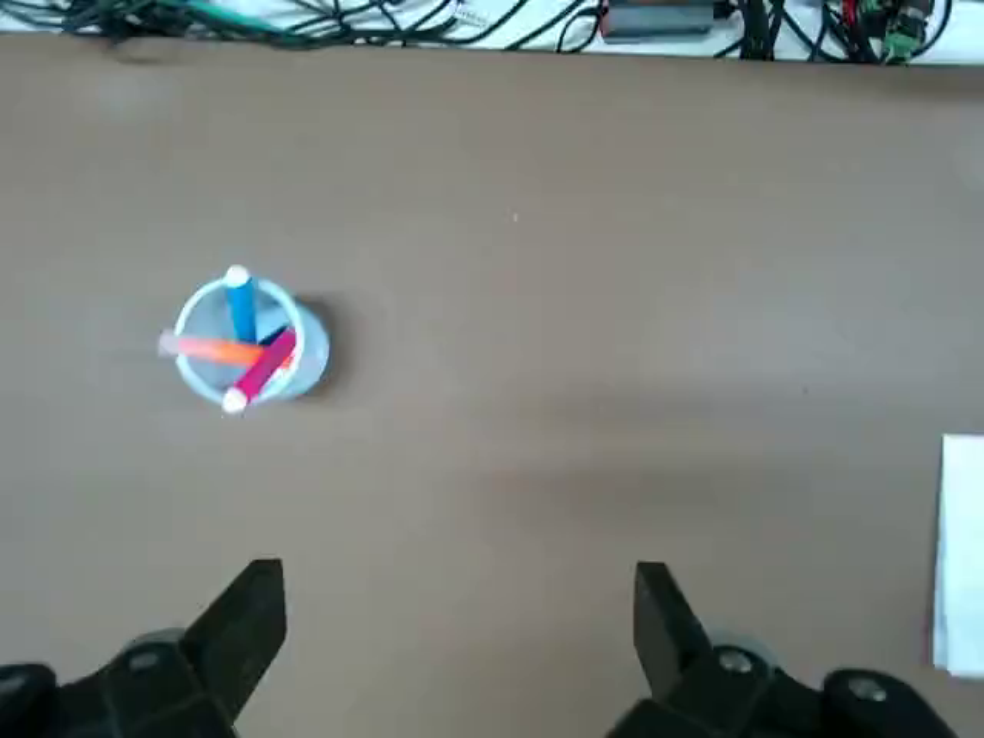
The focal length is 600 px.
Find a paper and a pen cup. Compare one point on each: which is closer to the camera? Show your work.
Paper: pixel (958, 600), depth ~ 54.5 cm
Pen cup: pixel (206, 319), depth ~ 43.6 cm
Depths: 43.6 < 54.5
Closer: pen cup
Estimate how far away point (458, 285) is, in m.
0.523
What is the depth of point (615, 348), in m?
0.530
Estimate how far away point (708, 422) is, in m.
0.535
